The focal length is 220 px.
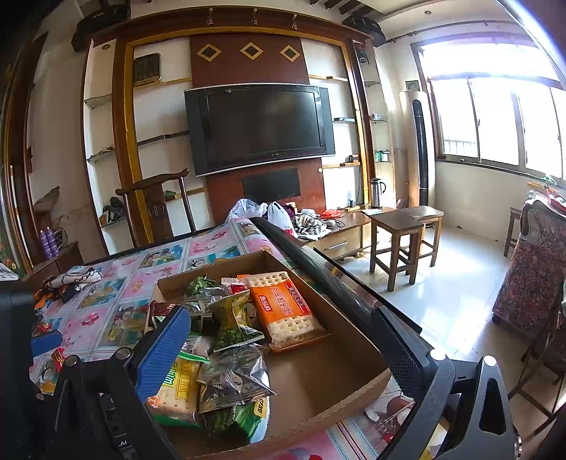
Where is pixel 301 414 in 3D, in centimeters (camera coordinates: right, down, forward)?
(1.9, 14.3, 14.2)

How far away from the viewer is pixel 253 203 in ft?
5.640

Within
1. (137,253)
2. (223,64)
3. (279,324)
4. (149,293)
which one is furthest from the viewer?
(223,64)

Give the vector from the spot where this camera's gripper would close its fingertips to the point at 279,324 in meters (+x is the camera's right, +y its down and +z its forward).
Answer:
(-0.001, 0.046, 0.085)

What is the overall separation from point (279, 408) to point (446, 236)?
2.727 m

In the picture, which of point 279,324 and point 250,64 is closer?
point 279,324

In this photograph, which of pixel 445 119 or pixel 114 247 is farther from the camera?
pixel 445 119

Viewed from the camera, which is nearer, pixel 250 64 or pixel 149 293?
pixel 149 293

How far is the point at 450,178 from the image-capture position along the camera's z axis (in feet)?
6.885

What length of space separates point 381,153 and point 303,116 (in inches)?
42.24

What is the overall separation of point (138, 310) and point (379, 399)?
0.381 m

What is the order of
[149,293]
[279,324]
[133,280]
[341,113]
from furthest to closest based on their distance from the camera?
1. [341,113]
2. [133,280]
3. [149,293]
4. [279,324]

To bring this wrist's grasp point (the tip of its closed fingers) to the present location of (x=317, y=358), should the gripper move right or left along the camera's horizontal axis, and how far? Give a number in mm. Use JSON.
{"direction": "right", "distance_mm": 38}

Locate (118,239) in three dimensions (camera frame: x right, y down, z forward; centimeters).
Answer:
(-124.4, -4.2, 134.8)

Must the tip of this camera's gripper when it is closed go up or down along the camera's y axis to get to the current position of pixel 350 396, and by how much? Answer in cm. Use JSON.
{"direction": "down", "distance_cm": 6.8}

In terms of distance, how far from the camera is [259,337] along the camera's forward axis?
7.99 inches

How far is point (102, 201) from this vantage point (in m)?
1.245

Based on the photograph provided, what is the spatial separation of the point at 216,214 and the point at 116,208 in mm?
818

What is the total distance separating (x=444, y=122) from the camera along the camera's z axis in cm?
195.5

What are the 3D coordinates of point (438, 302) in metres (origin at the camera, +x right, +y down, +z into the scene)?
(1.099, 0.397, 1.167)

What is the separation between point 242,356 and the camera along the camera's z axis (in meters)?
0.177

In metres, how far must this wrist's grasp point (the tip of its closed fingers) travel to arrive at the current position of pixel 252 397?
0.080

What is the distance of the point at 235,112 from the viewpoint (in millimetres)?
1401

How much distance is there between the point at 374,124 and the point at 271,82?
1.266m

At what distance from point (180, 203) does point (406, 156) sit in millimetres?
2656

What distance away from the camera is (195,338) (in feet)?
0.642

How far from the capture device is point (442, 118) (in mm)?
1948
